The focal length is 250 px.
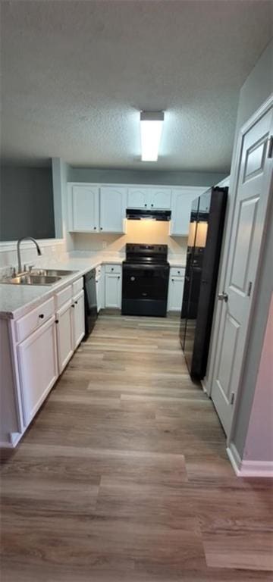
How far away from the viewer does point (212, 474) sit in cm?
149

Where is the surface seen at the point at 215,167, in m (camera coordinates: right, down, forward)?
(1.22, -1.91, 3.83)

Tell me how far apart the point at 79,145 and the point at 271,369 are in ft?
10.3

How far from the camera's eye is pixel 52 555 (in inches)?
43.5

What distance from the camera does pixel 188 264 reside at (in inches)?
118

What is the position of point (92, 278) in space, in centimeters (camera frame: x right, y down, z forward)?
(-60, -17, 343)

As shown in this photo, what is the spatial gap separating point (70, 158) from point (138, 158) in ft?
3.31

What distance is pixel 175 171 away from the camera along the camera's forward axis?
13.9 feet

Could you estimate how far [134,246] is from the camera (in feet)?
14.3

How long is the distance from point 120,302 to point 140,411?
7.49ft

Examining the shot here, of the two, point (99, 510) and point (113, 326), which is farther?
point (113, 326)

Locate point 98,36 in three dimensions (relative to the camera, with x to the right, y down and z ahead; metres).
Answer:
(-0.21, -1.40, 1.37)

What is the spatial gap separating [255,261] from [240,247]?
0.29m

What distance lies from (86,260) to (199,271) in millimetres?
2371

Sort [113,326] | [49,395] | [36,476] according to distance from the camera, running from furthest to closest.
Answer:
1. [113,326]
2. [49,395]
3. [36,476]

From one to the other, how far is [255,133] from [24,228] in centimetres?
424

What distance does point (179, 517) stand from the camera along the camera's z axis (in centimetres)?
126

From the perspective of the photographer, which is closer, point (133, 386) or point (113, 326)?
point (133, 386)

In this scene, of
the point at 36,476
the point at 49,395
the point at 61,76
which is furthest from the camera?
the point at 49,395

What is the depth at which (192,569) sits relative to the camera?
1.07m

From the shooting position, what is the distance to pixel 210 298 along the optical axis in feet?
7.04

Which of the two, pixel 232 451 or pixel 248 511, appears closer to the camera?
pixel 248 511

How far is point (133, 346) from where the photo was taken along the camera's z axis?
10.00ft
